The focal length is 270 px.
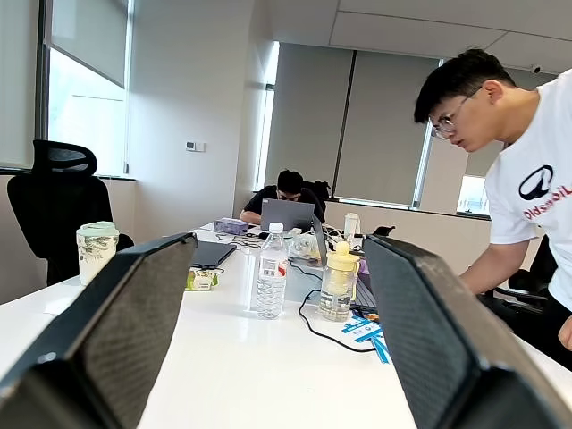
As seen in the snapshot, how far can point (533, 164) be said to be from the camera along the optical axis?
2.212 feet

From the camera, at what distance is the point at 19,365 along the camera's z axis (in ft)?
0.144

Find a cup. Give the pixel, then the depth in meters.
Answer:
[97,251], 0.642 meters

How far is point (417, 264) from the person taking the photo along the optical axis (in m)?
0.066

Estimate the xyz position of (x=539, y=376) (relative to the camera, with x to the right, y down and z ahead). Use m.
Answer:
(0.041, 0.024, 0.043)

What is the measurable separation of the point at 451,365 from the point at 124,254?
0.257ft

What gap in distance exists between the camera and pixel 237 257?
3.686 ft

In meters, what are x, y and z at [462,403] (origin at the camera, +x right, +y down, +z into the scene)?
(0.033, 0.033, 0.051)

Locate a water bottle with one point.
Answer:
[270,272]

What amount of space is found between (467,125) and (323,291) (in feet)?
1.877

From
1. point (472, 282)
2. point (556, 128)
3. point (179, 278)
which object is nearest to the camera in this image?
point (179, 278)

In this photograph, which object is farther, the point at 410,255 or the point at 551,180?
the point at 551,180

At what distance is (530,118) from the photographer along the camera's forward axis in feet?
2.186

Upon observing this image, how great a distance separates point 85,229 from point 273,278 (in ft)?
1.539

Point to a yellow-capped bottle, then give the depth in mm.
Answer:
(339, 281), 635 mm

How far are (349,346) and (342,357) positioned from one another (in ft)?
0.145

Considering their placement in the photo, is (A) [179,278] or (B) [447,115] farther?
(B) [447,115]

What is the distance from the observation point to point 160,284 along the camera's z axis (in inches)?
2.93

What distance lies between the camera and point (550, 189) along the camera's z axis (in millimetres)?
656

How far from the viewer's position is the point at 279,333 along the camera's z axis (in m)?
0.575
